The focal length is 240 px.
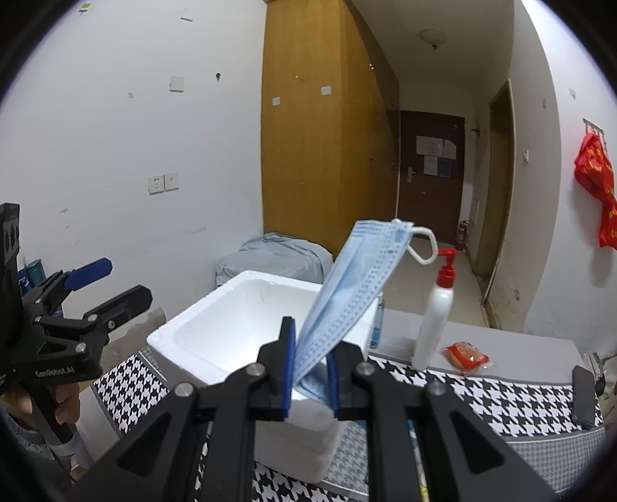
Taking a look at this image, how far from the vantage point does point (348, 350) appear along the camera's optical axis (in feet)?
0.299

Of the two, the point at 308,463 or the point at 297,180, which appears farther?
the point at 297,180

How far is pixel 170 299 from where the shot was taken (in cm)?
110.1

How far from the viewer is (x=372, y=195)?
2078mm

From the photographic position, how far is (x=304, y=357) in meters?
0.094

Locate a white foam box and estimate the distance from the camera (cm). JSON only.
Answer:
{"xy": [235, 328], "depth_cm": 28.1}

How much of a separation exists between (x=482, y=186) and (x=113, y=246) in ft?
11.329

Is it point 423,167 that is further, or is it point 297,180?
point 423,167

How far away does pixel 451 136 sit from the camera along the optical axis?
273.6 centimetres

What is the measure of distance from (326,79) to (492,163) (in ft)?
6.592

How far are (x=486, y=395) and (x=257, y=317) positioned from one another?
1.262 feet

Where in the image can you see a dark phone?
(583, 397)

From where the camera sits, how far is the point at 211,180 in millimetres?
1208

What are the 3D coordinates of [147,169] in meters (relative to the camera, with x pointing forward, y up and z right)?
(0.839, 0.430, -0.748)

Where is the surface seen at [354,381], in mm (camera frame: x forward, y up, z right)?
(75, -42, 16)

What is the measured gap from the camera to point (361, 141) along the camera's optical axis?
1.540 metres

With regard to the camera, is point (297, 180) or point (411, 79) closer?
point (297, 180)

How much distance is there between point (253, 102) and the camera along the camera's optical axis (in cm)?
129.6

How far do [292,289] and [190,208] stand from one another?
3.576ft

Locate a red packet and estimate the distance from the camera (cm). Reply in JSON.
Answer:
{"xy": [467, 357], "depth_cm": 31.5}

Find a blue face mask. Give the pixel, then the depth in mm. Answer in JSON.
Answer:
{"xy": [350, 286], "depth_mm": 109}
